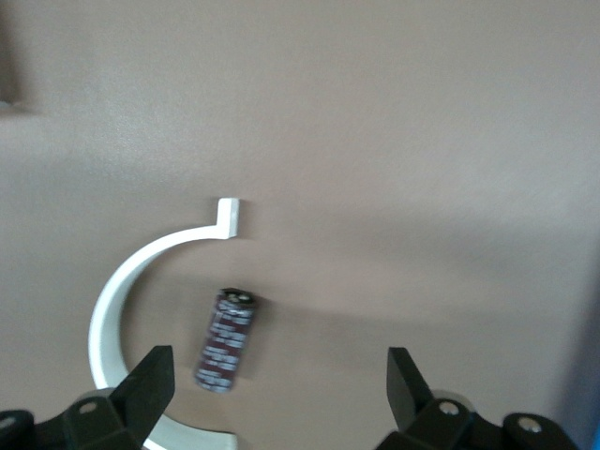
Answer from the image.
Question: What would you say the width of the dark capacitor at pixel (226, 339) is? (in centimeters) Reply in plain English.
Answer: Edge to edge, the dark capacitor at pixel (226, 339) spans 2.4 centimeters.

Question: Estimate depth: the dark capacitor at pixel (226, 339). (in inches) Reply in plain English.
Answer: The estimated depth of the dark capacitor at pixel (226, 339) from the camera is 9.0 inches.

